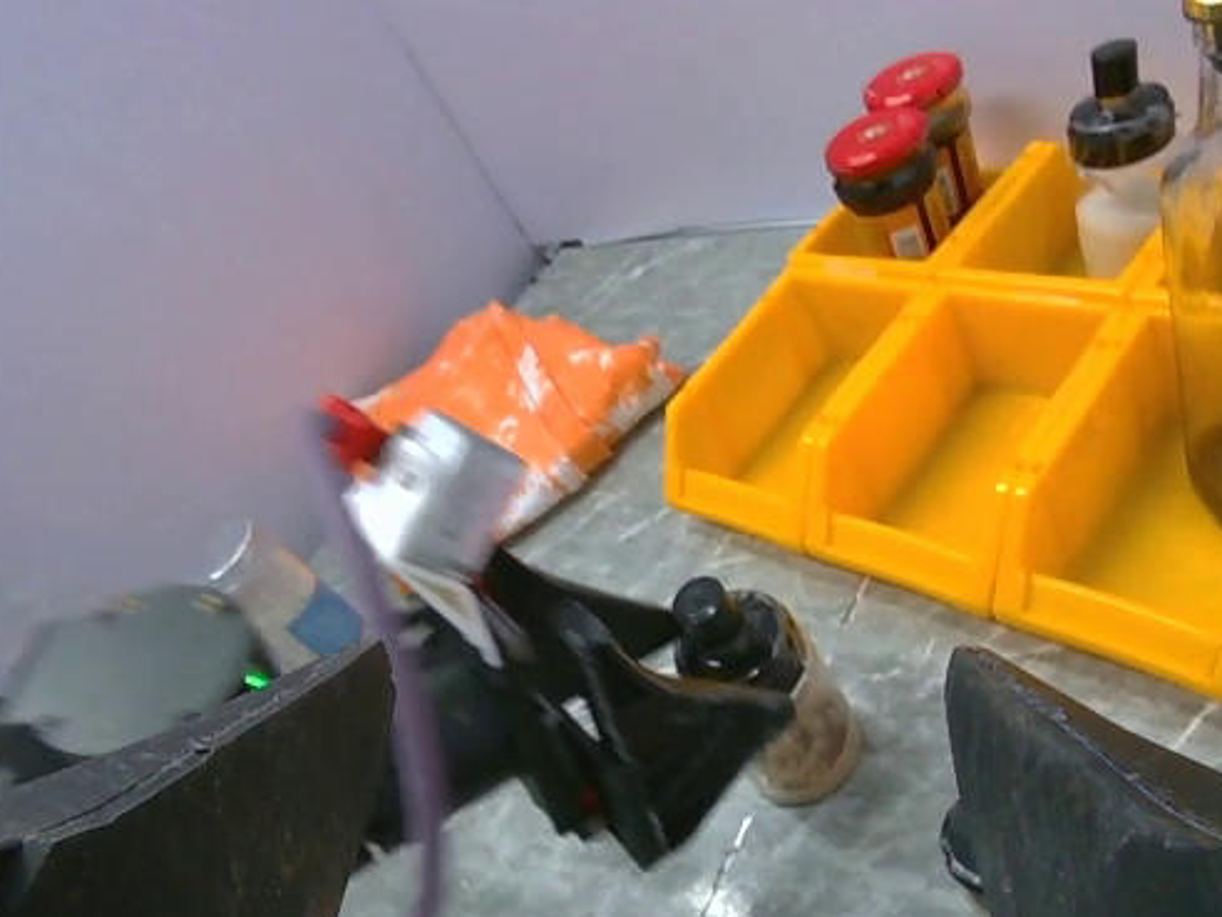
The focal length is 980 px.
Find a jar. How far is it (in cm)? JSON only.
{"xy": [880, 157], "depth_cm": 58.9}
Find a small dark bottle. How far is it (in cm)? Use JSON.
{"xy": [741, 639], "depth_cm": 42.0}
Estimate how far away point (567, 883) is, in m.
0.529
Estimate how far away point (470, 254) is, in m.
0.996
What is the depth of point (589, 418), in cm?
72.9
